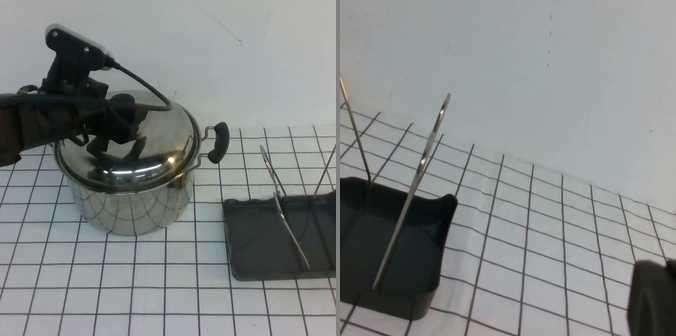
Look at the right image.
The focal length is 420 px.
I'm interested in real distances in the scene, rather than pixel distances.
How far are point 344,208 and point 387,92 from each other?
0.753 ft

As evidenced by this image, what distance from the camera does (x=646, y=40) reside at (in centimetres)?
55.1

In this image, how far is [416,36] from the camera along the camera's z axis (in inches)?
22.44

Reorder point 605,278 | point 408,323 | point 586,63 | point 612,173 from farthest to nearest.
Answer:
point 612,173 → point 586,63 → point 605,278 → point 408,323

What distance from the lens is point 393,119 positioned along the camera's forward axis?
622 millimetres

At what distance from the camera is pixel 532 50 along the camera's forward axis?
0.568 meters

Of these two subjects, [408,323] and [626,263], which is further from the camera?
[626,263]

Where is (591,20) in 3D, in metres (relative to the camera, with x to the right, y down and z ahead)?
(0.104, -0.184, 0.543)

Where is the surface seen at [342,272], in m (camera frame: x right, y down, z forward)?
(-0.149, 0.094, 0.379)

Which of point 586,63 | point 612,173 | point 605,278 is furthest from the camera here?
point 612,173

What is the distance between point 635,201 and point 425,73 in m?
0.373

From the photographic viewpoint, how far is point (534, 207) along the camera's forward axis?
56.7cm

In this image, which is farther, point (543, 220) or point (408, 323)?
point (543, 220)

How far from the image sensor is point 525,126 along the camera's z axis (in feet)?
2.061

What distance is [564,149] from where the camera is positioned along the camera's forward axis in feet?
2.110

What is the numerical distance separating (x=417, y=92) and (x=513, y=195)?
20.6 centimetres

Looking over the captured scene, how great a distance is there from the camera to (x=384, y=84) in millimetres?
610

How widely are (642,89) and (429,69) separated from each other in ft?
0.958

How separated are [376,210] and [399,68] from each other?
9.11 inches

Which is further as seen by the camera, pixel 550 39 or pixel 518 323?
pixel 550 39

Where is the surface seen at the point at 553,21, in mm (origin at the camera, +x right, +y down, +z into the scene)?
(57, -186, 547)

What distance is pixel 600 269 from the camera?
510mm

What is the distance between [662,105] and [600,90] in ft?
0.287
